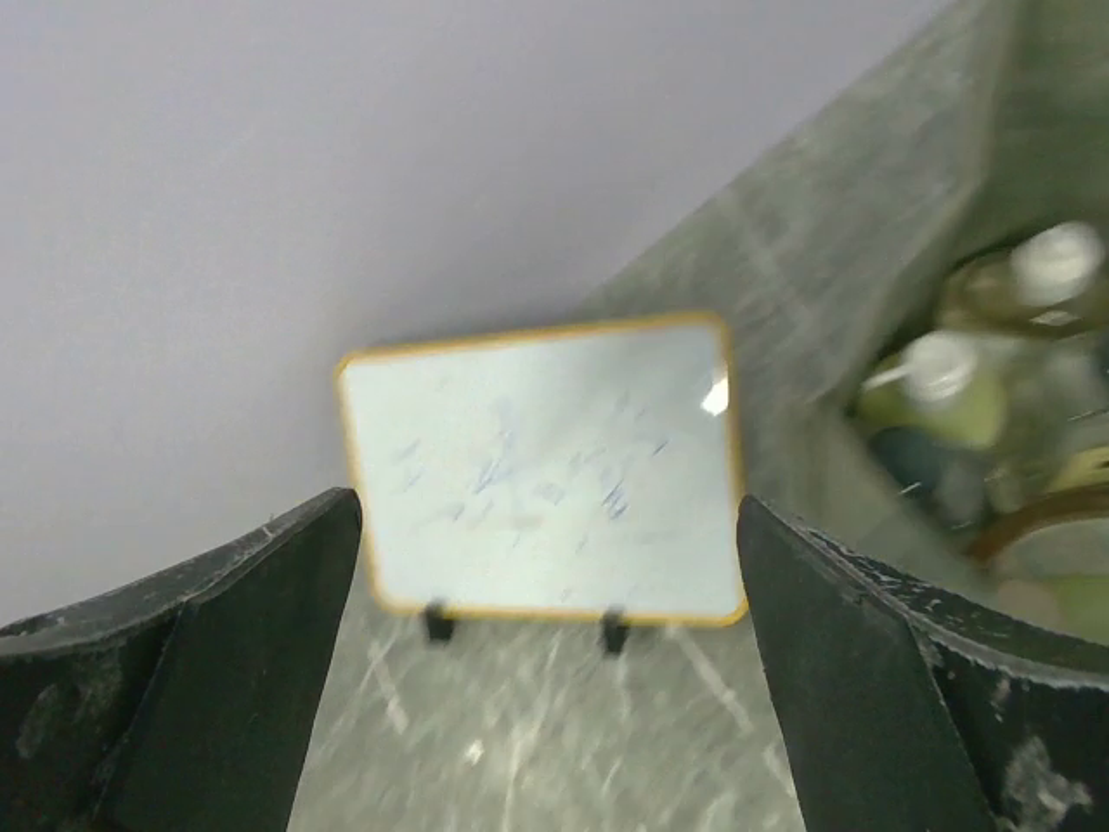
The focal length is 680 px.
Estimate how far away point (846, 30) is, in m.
0.575
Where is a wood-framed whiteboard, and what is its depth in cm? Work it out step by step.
Location: (548, 472)
Opposite edges: (530, 331), (560, 615)
Span in pixels = √((560 - 530)² + (615 - 331)²) = 286 px
Actual span ≈ 21.0 cm
Depth = focal length × actual span / span in pixels = 680 × 21.0 / 286 = 49.9 cm
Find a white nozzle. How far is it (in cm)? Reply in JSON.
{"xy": [1057, 264], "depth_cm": 31.5}
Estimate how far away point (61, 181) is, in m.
0.352
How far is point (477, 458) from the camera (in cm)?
50.1
